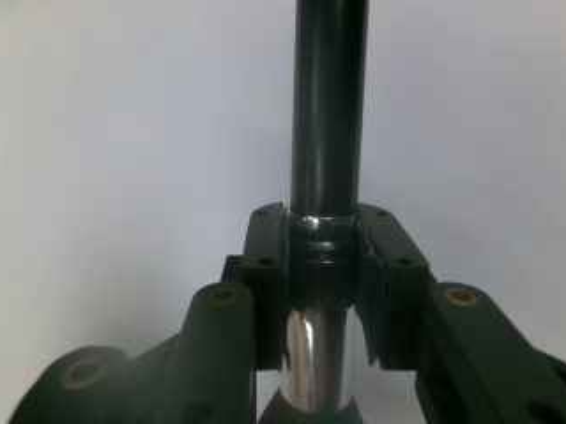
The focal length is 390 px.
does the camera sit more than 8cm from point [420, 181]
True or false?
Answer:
True.
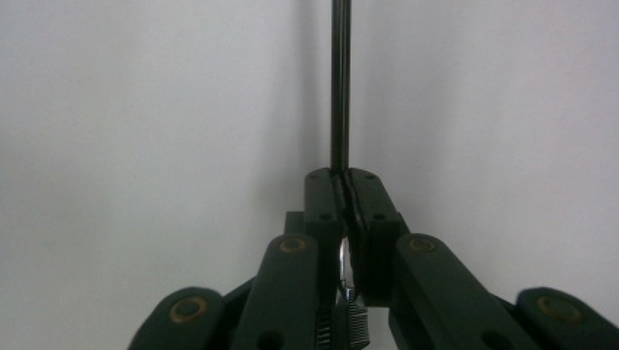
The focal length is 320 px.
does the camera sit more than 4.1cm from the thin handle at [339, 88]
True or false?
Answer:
True.
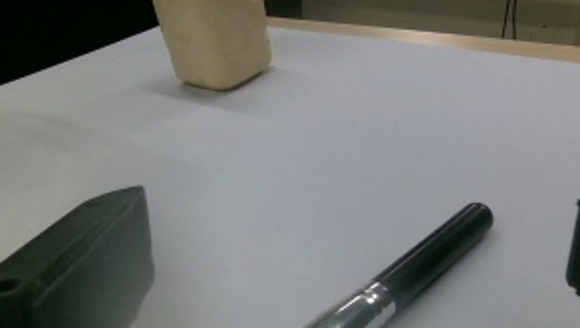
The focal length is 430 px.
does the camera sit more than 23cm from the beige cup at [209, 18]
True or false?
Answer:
True.
